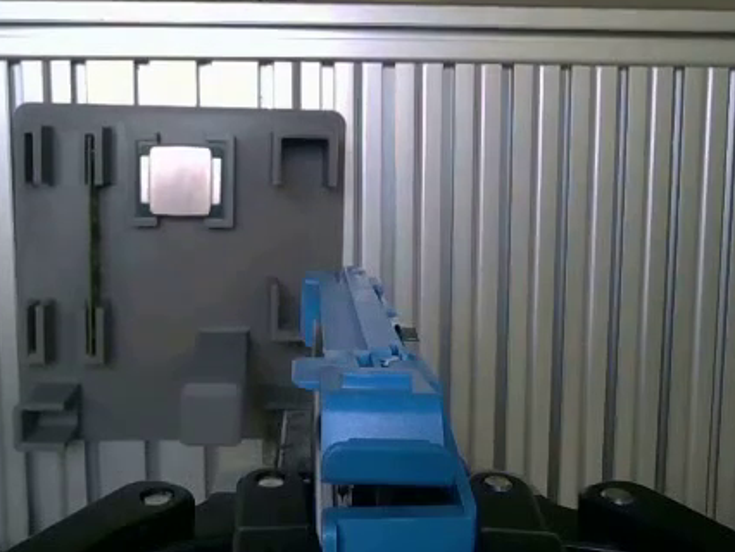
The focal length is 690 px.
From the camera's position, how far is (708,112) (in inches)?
19.35

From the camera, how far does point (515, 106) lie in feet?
1.544

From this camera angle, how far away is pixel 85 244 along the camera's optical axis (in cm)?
41.8

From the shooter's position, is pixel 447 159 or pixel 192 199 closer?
pixel 192 199

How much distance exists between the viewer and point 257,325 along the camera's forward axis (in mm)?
443

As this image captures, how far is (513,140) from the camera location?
1.552 ft

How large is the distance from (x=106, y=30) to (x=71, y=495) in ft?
1.006

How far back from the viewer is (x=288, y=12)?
43.5cm

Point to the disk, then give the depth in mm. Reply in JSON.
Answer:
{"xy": [383, 501], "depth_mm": 112}

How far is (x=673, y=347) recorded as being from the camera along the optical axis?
504 mm

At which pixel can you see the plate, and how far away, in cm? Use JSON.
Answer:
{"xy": [100, 328], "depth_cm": 41.5}

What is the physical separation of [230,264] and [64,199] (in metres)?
0.112

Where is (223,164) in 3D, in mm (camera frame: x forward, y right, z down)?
(423, -91, -70)

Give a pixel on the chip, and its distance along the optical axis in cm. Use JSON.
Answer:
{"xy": [180, 181], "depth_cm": 41.3}

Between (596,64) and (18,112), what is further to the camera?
(596,64)

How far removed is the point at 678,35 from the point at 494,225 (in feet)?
0.608

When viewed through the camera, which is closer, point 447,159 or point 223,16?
point 223,16

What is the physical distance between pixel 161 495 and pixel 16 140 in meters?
0.356

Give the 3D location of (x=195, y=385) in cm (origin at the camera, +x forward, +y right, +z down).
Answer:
(30.9, -7.8, 5.0)

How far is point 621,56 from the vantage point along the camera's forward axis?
0.476 metres
